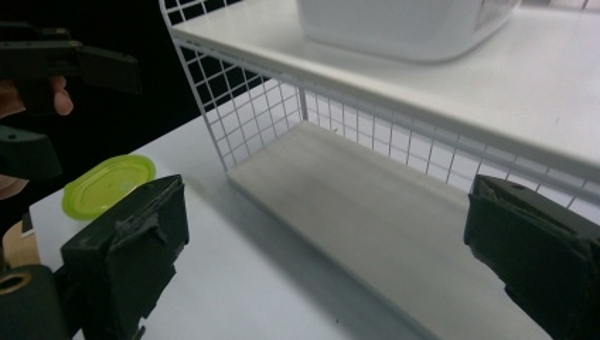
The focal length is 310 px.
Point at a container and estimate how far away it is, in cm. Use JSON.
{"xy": [411, 24], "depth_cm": 14.9}
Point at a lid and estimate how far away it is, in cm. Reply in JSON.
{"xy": [109, 186], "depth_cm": 36.5}
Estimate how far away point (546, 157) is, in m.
0.11
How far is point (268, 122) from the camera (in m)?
0.51
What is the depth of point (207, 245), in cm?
34.6
